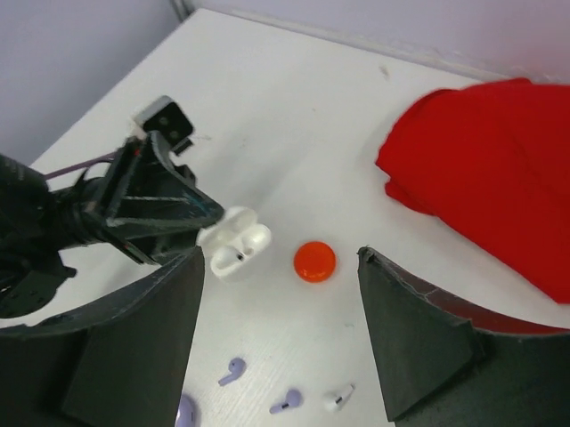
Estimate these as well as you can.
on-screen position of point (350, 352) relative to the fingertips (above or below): below
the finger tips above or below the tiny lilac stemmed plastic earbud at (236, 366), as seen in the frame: above
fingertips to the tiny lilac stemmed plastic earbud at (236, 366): 26.3 centimeters
